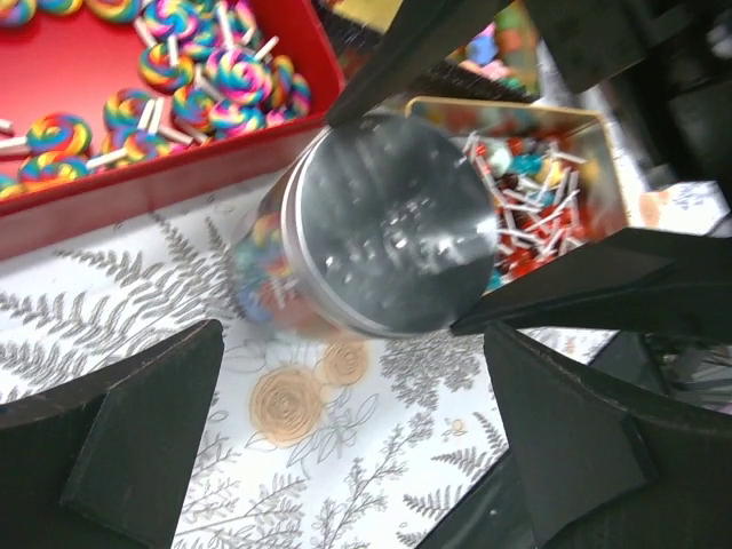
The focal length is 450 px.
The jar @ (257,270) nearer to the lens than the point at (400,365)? yes
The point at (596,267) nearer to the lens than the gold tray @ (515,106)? yes
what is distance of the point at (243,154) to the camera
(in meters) Its depth is about 0.200 meters.
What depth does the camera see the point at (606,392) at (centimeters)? 8.6 centimeters from the camera.
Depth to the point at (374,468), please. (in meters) 0.254 meters.
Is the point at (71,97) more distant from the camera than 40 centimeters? no
